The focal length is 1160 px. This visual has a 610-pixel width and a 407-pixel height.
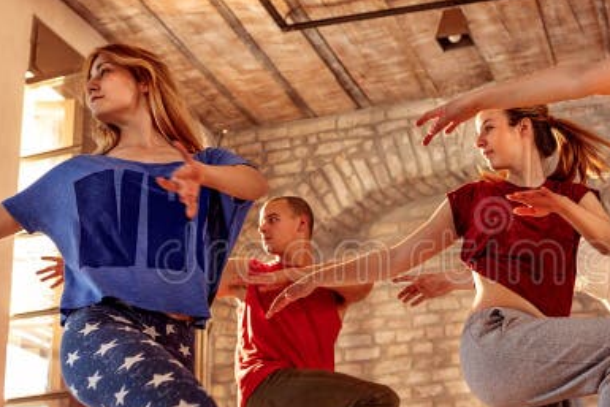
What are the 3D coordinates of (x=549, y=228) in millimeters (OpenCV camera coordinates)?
(653, 68, 3065)

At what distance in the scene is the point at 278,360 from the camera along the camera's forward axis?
12.4 ft

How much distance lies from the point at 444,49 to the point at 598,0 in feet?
2.94

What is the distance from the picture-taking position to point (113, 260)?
9.29 ft

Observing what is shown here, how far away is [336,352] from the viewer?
718cm

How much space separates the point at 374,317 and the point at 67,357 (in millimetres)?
4491

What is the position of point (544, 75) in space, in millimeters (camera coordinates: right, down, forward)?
(557, -299, 2677)

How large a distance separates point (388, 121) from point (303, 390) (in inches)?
155

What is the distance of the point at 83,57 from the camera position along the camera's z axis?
634 centimetres

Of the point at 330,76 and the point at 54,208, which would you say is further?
the point at 330,76

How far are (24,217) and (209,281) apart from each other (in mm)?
494

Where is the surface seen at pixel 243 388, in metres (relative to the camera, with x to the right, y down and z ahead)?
(-0.20, 0.60, 3.76)

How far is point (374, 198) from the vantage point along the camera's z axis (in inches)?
288

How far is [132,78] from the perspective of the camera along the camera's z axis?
3.19 metres

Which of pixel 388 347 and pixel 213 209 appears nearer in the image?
pixel 213 209

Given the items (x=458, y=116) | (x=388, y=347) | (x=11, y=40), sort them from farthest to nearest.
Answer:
(x=388, y=347), (x=11, y=40), (x=458, y=116)

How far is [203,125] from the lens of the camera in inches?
302

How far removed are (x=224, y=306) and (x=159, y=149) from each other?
411 cm

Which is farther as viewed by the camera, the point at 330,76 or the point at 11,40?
the point at 330,76

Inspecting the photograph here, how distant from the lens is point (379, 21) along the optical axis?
6.52m

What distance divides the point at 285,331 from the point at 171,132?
3.10 ft

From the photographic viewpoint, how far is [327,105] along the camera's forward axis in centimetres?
741

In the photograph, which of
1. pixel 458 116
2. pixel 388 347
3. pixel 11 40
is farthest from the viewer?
pixel 388 347
